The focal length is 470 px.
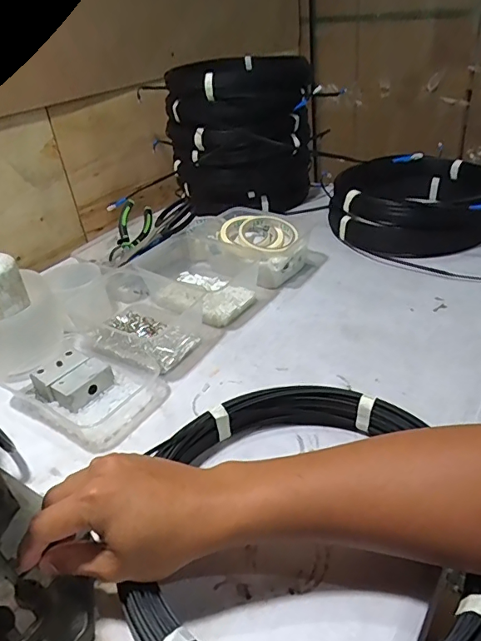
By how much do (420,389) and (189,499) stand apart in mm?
296

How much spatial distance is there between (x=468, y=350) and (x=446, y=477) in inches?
11.76

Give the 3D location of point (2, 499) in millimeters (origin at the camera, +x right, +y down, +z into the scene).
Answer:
(-205, 155, 403)

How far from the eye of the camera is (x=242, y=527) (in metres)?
0.307

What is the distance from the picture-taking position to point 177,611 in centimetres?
34.3

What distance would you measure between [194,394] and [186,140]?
53.9 cm

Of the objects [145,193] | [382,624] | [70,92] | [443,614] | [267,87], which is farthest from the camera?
[145,193]

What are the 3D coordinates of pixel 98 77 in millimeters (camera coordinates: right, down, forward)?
(-287, -491, 947)

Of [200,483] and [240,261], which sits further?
[240,261]

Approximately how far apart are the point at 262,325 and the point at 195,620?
1.233 feet

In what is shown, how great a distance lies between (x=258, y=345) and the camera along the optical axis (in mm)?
605

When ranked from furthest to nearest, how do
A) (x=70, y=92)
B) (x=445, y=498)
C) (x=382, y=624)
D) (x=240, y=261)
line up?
(x=70, y=92), (x=240, y=261), (x=382, y=624), (x=445, y=498)

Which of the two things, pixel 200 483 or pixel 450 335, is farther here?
pixel 450 335

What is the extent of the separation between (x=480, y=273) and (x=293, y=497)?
0.512 m

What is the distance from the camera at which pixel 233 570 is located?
364 mm

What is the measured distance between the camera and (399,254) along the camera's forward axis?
29.18 inches

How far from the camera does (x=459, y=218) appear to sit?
0.685m

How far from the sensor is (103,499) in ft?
0.984

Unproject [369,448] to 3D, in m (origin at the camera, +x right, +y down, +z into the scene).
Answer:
(0.090, 0.089, 0.326)

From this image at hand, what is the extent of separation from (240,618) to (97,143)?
3.124ft

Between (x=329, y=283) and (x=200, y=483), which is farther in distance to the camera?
(x=329, y=283)

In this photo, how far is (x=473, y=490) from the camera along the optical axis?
28.2 cm

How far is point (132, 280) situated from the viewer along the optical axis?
71.4cm
